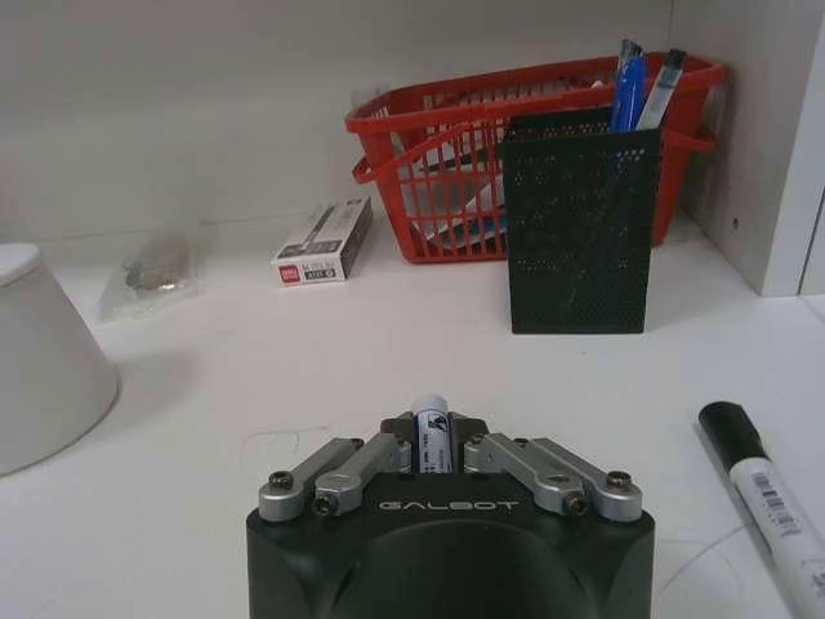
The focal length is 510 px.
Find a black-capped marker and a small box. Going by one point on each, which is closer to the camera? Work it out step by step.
Black-capped marker: at (761, 495), depth ≈ 16.7 cm
Small box: at (322, 241), depth ≈ 41.6 cm
Depths: 16.7 < 41.6
Answer: black-capped marker
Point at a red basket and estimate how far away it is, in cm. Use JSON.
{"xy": [453, 142], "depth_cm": 32.5}
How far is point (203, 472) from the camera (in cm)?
23.8
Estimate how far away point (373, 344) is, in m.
0.312
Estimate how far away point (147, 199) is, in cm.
59.9
